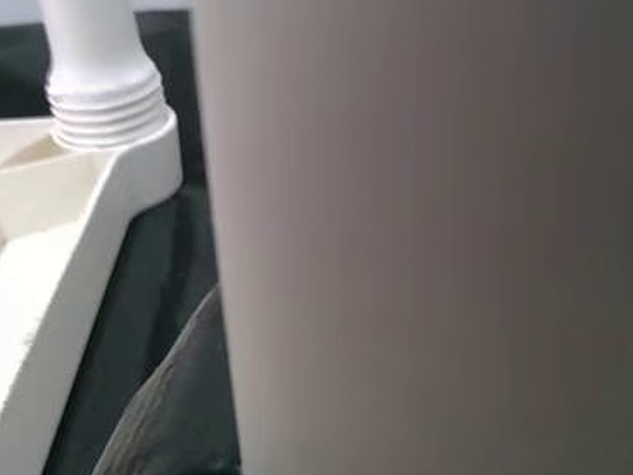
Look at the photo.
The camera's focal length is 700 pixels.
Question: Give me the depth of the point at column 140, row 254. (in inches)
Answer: Around 13 in.

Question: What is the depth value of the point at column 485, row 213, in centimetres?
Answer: Around 5 cm.

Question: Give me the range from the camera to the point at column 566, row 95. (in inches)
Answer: Around 2 in.

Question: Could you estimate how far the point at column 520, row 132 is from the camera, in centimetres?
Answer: Around 5 cm.

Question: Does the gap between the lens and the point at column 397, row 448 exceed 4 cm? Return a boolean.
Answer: True

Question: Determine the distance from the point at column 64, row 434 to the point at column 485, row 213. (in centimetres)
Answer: Around 22 cm.

